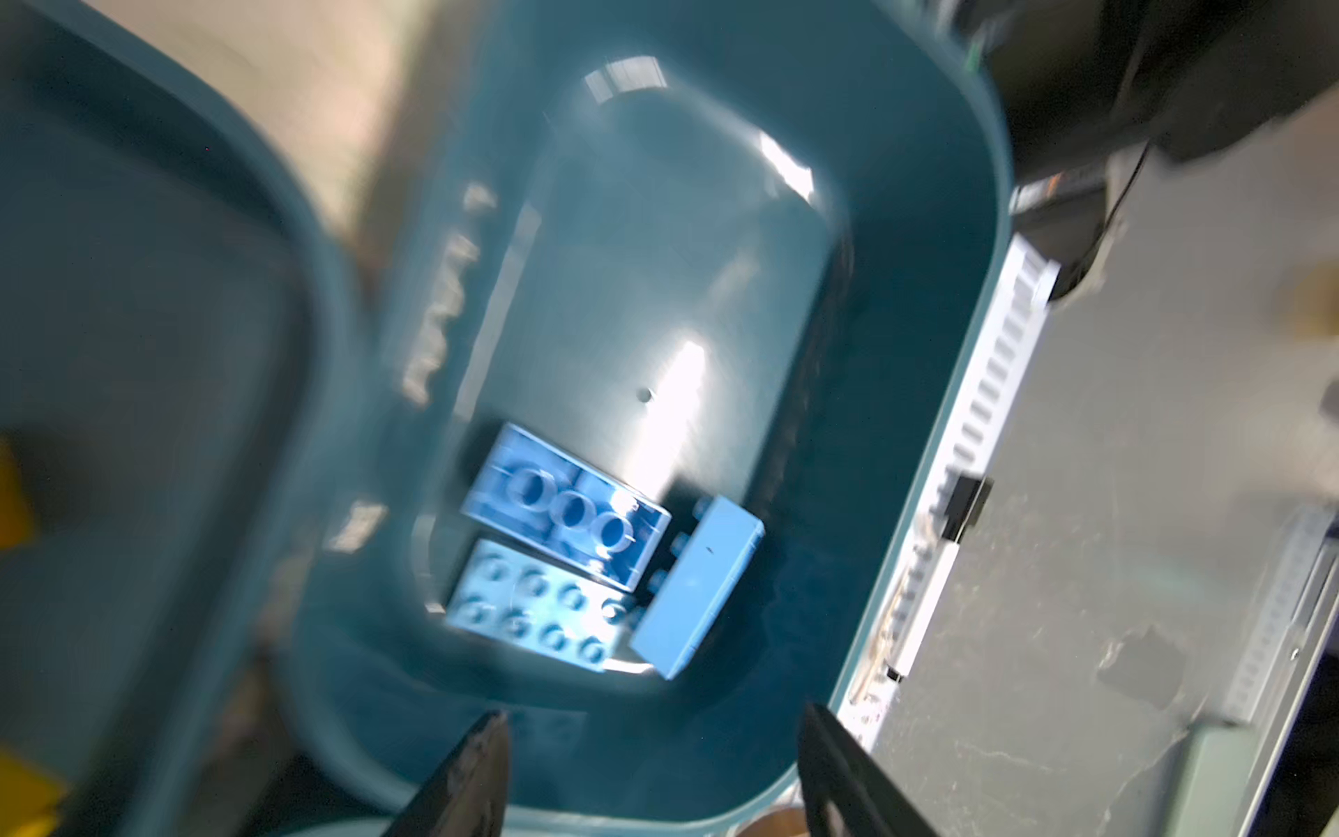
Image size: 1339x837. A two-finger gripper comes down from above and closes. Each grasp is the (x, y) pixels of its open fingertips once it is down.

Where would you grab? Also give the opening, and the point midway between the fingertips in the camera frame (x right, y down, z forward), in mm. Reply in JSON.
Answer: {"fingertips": [[933, 517], [974, 530]], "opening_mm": 32, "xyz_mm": [159, 34, 247]}

